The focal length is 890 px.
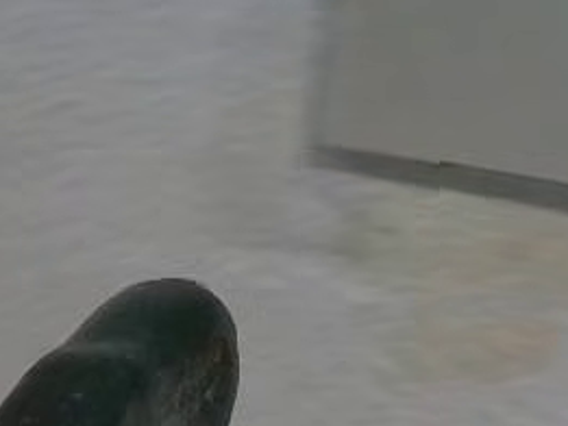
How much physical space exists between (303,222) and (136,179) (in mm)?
32

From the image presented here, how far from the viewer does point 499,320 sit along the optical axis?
0.593ft

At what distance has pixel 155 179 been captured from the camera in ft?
0.569

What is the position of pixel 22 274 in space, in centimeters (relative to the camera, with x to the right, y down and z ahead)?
(-5.0, 1.3, 18.7)

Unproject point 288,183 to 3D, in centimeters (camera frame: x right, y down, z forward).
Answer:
(0.1, -0.5, 17.1)

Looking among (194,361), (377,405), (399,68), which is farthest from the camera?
(377,405)

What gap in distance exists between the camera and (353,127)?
0.163m

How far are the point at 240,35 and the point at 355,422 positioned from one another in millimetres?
90

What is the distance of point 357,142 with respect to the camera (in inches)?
6.48

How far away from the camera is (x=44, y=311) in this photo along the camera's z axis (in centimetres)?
19.1

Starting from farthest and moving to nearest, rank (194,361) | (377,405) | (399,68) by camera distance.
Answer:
1. (377,405)
2. (399,68)
3. (194,361)

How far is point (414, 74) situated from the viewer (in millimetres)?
156

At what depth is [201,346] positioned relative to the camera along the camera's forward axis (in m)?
0.093

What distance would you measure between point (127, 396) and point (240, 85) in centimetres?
9.6

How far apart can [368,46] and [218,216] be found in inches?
1.76

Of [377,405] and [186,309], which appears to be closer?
[186,309]

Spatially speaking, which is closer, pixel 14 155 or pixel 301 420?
pixel 14 155

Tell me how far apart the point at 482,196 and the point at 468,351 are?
37mm

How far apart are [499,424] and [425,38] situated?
9.1 cm

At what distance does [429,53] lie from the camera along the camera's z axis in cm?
15.4

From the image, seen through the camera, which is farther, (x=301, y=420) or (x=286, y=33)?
(x=301, y=420)

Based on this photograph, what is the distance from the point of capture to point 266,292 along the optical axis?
0.601 ft

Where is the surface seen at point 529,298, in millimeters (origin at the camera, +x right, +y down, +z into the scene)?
(50, 18, 177)
